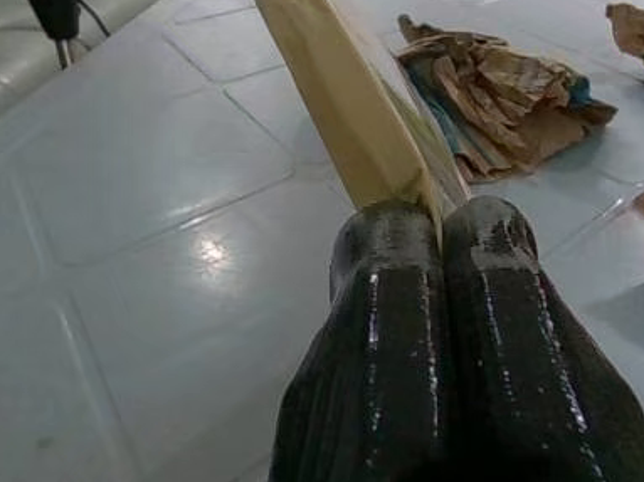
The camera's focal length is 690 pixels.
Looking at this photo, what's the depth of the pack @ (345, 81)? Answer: 5.2 inches
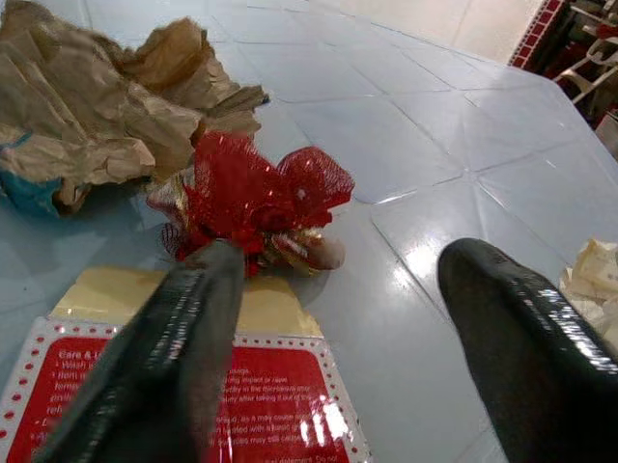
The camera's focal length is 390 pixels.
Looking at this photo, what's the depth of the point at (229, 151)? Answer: 5.7 inches
